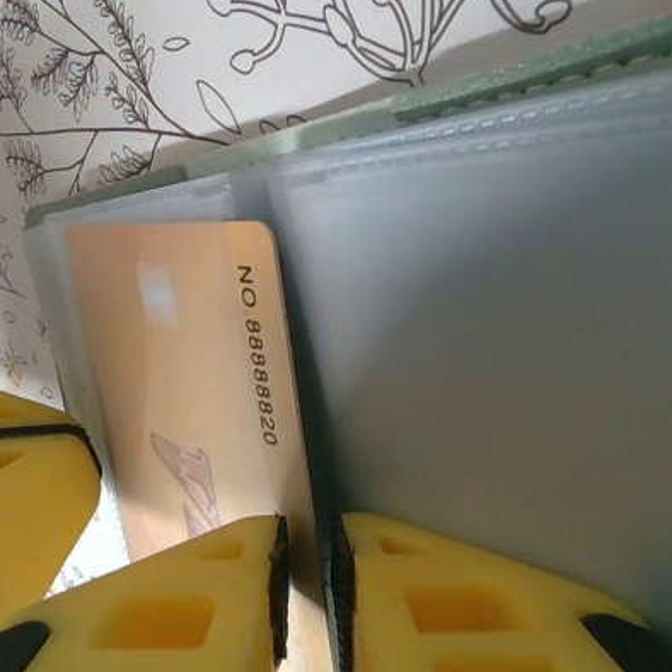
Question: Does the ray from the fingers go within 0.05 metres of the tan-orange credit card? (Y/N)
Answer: Y

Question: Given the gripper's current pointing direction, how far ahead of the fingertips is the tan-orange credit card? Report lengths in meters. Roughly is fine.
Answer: 0.03 metres

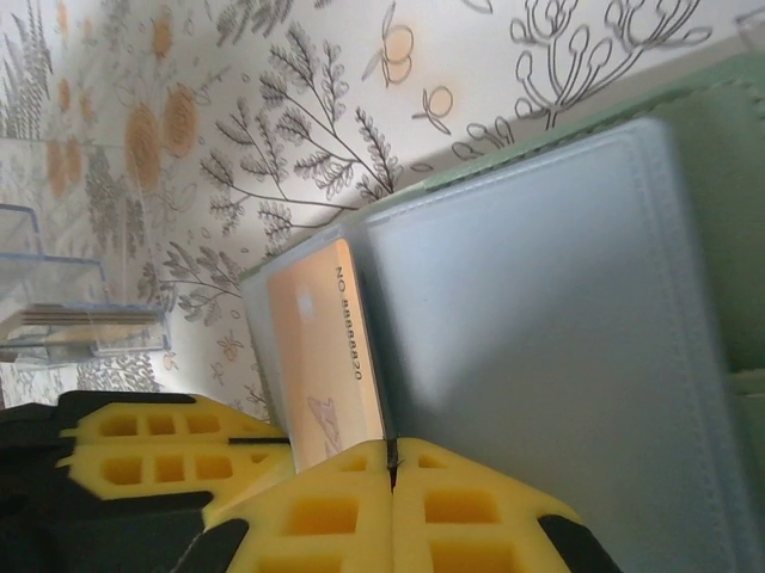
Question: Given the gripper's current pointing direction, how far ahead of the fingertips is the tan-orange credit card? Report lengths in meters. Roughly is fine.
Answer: 0.03 metres

